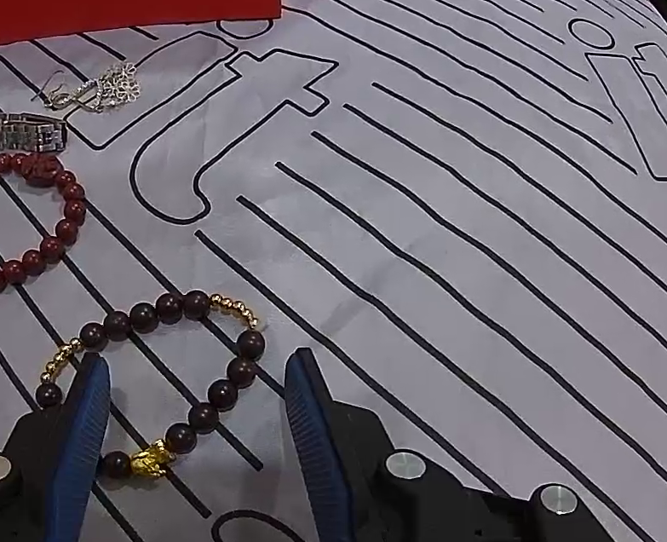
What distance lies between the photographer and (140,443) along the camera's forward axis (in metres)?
0.131

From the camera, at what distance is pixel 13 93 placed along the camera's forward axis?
0.192 metres

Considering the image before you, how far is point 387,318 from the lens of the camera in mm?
153

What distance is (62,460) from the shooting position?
7.4 cm

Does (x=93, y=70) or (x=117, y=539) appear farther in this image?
(x=93, y=70)

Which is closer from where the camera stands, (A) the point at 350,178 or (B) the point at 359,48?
(A) the point at 350,178

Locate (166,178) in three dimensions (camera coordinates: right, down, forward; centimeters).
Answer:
(-5.7, -3.2, 17.3)

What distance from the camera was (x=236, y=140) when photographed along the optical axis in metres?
0.183

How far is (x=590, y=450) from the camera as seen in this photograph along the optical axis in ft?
0.445

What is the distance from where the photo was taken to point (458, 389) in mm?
143

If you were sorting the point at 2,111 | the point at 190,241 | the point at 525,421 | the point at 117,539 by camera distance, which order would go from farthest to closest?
1. the point at 2,111
2. the point at 190,241
3. the point at 525,421
4. the point at 117,539

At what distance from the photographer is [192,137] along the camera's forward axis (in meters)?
0.183

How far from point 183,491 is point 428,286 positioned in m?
0.090

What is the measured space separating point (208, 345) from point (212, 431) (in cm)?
2.5

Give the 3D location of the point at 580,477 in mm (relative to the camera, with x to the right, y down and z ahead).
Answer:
(74, 58, 132)

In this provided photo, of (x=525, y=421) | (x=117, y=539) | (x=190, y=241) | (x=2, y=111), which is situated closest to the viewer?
(x=117, y=539)

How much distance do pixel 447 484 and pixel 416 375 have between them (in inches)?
2.82

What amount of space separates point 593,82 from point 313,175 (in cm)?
14.1

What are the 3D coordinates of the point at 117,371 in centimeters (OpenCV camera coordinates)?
(-6.1, 2.9, 14.0)

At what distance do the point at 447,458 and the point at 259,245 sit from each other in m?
0.084

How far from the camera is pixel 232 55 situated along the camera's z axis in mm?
205

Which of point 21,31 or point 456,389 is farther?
point 21,31
